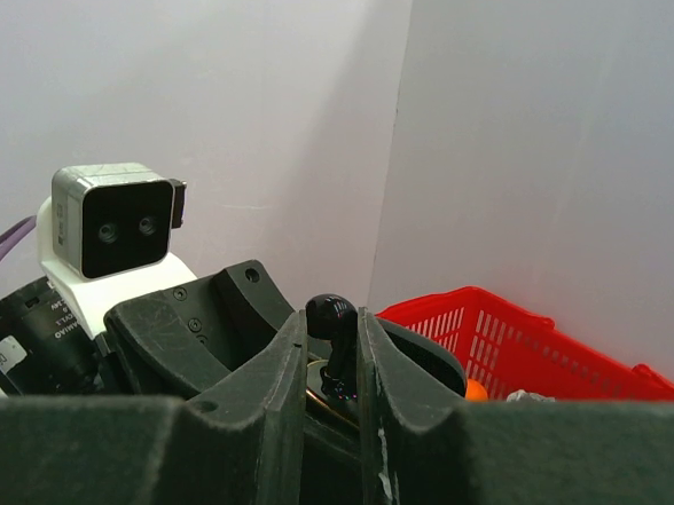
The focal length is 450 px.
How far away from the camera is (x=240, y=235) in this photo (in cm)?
84.2

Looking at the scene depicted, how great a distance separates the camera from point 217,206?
0.797m

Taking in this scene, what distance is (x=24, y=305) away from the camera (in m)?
0.213

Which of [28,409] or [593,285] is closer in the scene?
[28,409]

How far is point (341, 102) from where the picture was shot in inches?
33.80

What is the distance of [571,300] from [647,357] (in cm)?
12.6

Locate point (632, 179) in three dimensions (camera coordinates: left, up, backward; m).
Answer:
(-0.403, 0.100, -0.612)

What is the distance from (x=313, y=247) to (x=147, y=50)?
466 mm

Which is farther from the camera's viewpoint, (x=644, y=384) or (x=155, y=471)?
(x=644, y=384)

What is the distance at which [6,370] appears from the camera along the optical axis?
0.209 metres

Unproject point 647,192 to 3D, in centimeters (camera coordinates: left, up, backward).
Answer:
(-41.6, 8.0, -59.9)

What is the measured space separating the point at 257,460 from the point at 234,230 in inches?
31.71

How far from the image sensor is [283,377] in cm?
9.0

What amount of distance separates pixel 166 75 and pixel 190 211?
218mm

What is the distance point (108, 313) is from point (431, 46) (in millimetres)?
841

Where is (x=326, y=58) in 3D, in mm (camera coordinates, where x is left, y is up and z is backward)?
(19, 345, -810)

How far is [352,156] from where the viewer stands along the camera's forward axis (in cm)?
91.8

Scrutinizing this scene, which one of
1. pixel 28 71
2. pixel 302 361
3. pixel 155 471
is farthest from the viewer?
pixel 28 71

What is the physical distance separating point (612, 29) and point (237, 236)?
2.168ft

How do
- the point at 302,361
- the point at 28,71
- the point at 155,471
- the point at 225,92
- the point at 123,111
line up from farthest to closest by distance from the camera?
1. the point at 225,92
2. the point at 123,111
3. the point at 28,71
4. the point at 302,361
5. the point at 155,471

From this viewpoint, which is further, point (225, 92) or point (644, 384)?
point (225, 92)

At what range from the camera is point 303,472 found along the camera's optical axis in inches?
5.61

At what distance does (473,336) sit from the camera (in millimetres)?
817
